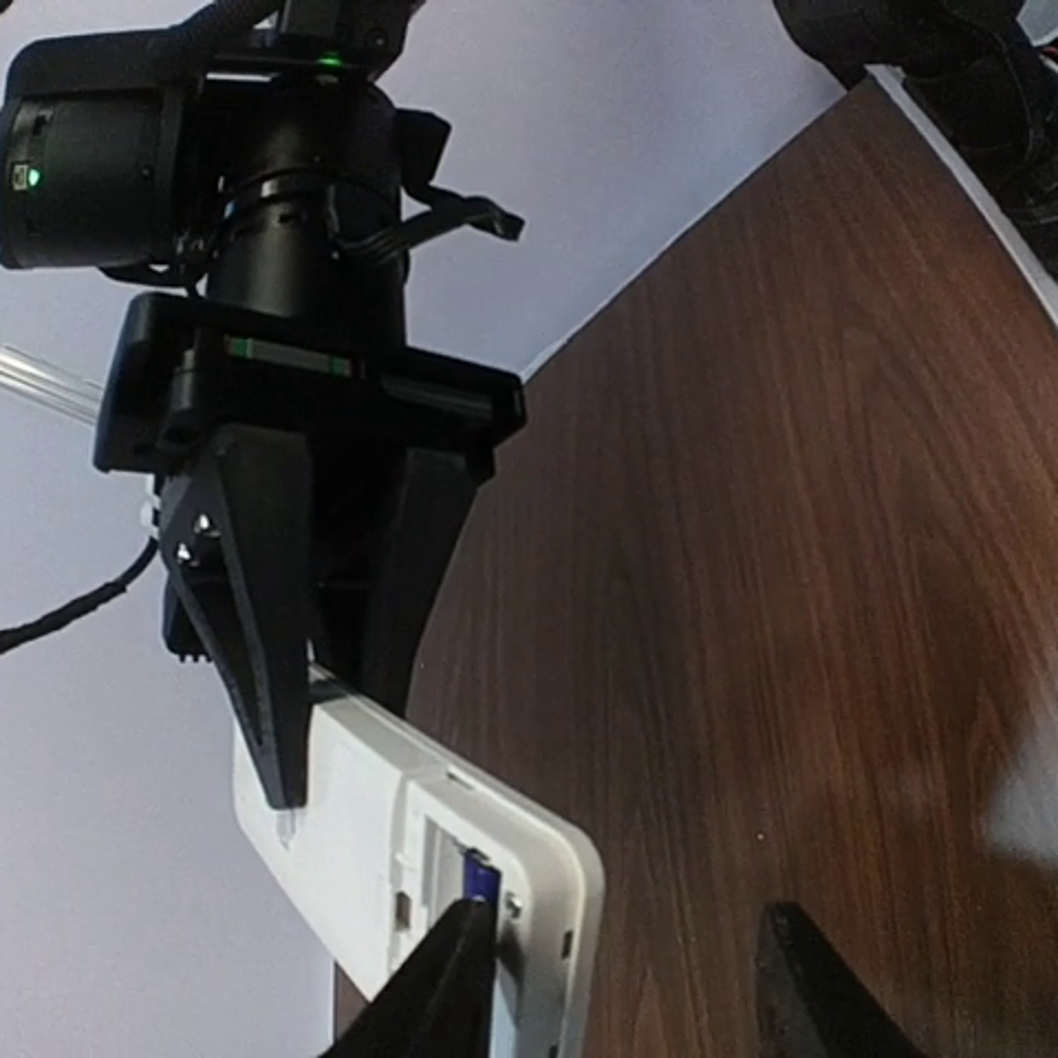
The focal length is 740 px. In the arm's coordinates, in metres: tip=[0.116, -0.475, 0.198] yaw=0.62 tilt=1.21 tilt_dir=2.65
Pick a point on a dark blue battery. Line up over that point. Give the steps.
Dark blue battery: at (481, 880)
Going straight down, the gripper lands at: (624, 935)
Error right in the picture ≈ -0.012 m
Error up in the picture ≈ 0.007 m
Picture right, in the arm's axes = (cos(yaw), sin(yaw)) = (cos(0.62), sin(0.62)) = (0.814, 0.581)
Picture up, in the arm's axes = (-sin(yaw), cos(yaw)) = (-0.581, 0.814)
Move = error right · picture right + error up · picture up = -0.012 · (0.814, 0.581) + 0.007 · (-0.581, 0.814) = (-0.014, -0.001) m
Target = tip + move = (0.116, -0.475) + (-0.014, -0.001) = (0.102, -0.476) m
Length of the move = √((-0.014)² + (-0.001)²) = 0.014 m
Lined up already (within 0.02 m)? 0.014 < 0.02, so yes
